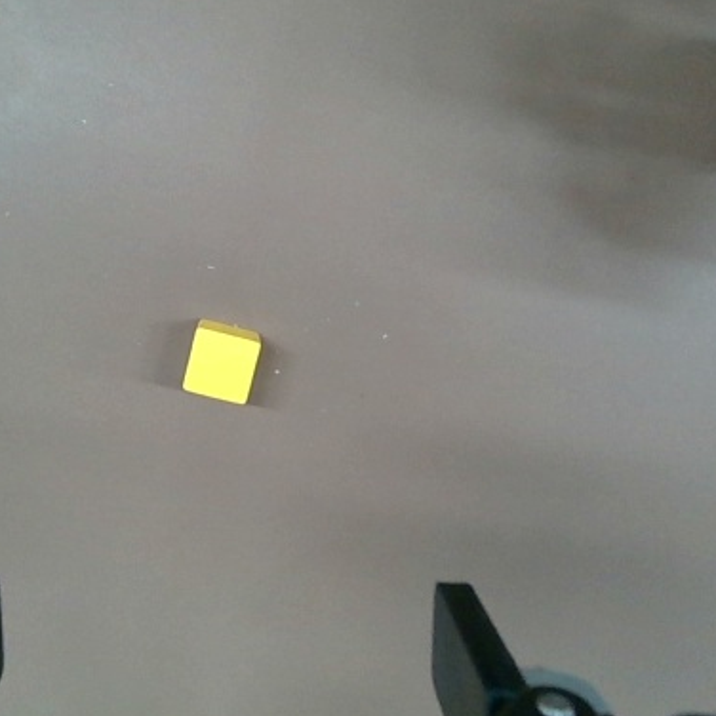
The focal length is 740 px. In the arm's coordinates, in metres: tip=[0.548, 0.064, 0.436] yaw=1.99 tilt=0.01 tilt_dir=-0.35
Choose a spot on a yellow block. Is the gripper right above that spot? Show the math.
Yellow block: at (223, 357)
Spot straight below the gripper: (259, 345)
Error right in the picture: about -0.027 m
Error up in the picture: about -0.008 m
Picture right, in the arm's axes = (cos(yaw), sin(yaw)) = (cos(1.99), sin(1.99)) = (-0.407, 0.913)
Picture up, in the arm's axes = (-sin(yaw), cos(yaw)) = (-0.913, -0.407)
Move = error right * picture right + error up * picture up = -0.027 * (-0.407, 0.913) + (-0.008) * (-0.913, -0.407) = (0.018, -0.021) m
Goal = tip + move = (0.548, 0.064) + (0.018, -0.021) = (0.566, 0.043) m
Length of the move = sqrt(0.018^2 + (-0.021)^2) = 0.028 m
Lined up (within 0.02 m)? 0.028 >= 0.02, so no
